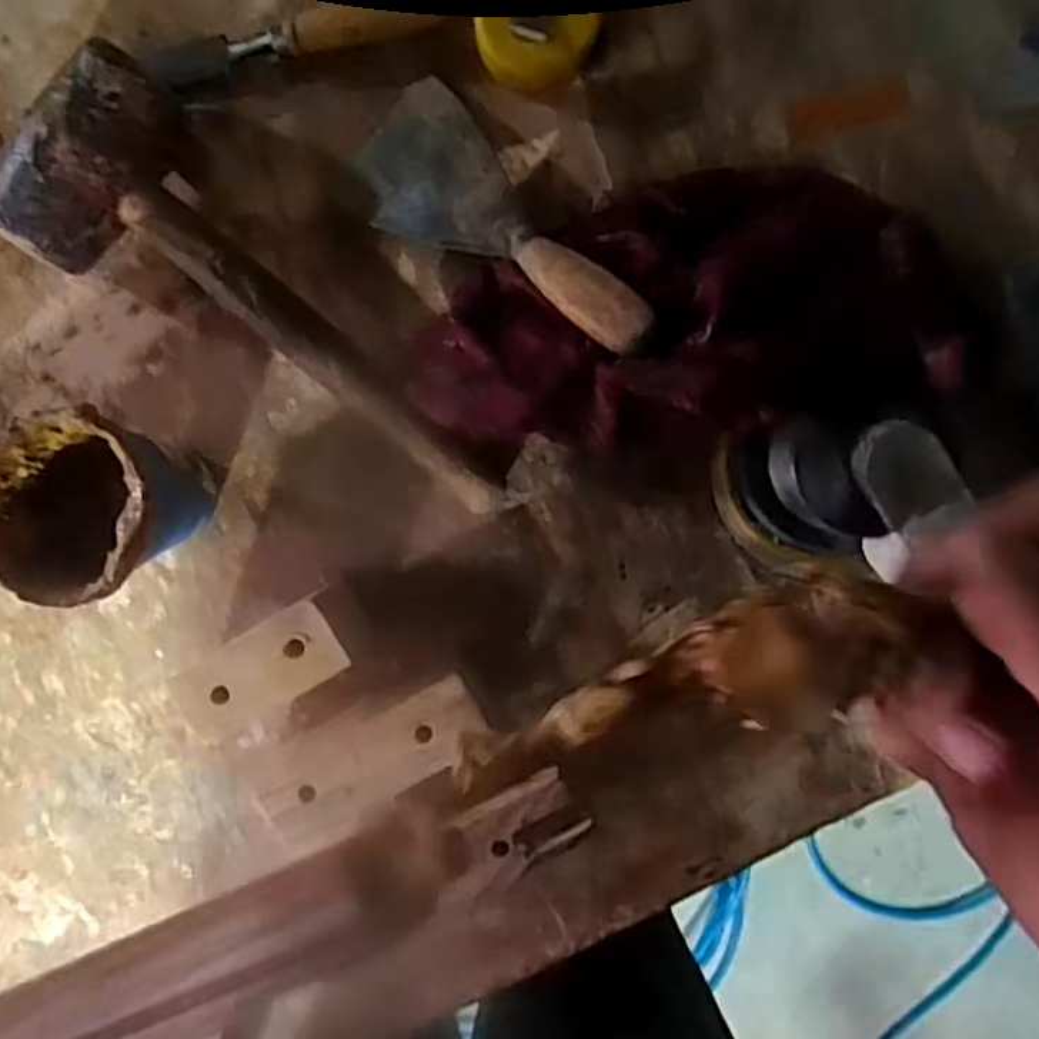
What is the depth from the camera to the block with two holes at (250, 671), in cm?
42.4
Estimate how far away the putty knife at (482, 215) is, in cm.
42.6
